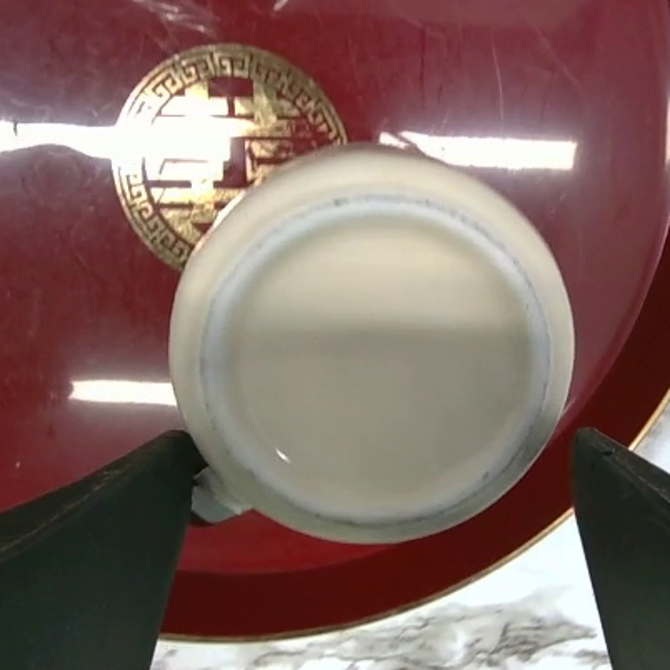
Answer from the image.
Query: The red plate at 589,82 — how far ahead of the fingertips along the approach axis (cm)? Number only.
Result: 11.2
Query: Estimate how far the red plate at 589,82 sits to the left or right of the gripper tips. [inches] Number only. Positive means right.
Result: +2.5
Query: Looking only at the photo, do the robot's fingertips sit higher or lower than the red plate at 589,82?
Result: lower
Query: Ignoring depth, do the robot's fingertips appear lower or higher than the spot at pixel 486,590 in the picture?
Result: higher
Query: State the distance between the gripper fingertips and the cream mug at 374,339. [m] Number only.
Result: 0.033
